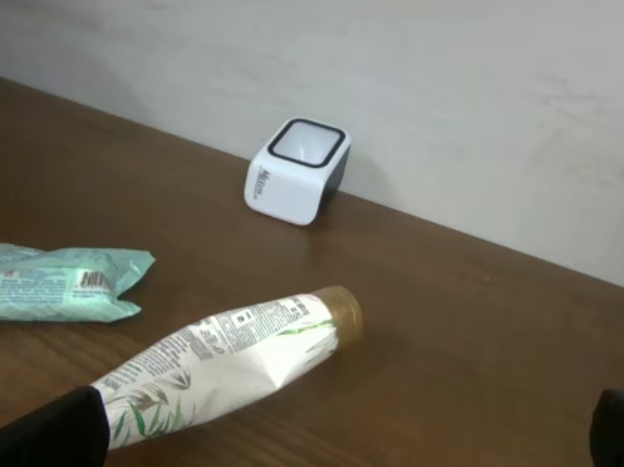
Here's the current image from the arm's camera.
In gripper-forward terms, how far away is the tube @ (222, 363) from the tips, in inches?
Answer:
6.3 in
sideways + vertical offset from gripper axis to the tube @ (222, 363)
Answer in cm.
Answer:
7.4 cm left, 11.9 cm down
